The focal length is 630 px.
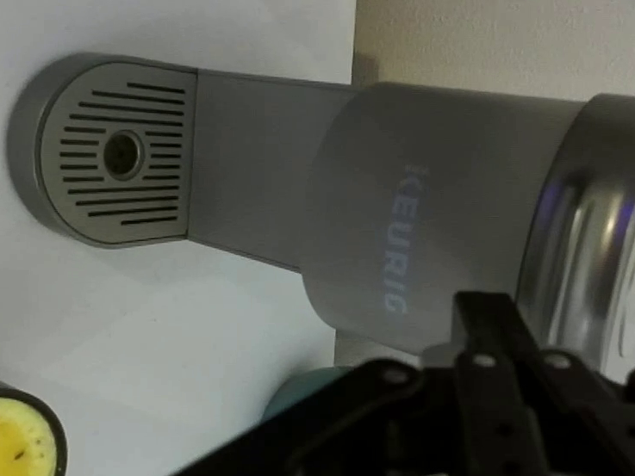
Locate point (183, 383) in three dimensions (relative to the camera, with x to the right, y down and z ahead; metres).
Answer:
(-0.106, 0.117, 0.512)

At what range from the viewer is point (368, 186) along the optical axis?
243 mm

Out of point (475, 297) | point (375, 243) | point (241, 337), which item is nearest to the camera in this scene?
point (475, 297)

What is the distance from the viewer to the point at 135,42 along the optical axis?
0.41m

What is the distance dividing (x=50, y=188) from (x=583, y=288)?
291 millimetres

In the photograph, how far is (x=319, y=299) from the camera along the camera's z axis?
10.46 inches

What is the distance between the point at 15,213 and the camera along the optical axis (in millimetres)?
373

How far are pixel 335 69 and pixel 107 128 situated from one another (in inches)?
10.13

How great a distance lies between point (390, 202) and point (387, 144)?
0.03m

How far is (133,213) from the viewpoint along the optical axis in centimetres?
41.3

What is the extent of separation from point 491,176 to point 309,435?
14.2 cm

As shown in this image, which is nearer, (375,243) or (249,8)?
(375,243)

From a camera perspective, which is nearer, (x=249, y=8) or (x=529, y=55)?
(x=249, y=8)

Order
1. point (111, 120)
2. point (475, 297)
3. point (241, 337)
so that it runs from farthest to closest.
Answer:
point (241, 337) → point (111, 120) → point (475, 297)

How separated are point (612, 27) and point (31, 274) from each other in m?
0.62

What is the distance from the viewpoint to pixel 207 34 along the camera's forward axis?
455mm

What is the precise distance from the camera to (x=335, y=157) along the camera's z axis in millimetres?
257

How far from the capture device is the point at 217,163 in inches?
16.80

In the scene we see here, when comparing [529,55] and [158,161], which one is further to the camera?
[529,55]

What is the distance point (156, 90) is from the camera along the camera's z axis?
0.41 m

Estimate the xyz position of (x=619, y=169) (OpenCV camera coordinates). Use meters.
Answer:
(0.097, -0.022, 0.196)

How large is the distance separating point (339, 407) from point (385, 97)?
0.610 feet

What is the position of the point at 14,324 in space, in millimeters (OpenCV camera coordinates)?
(-176, 51, 387)
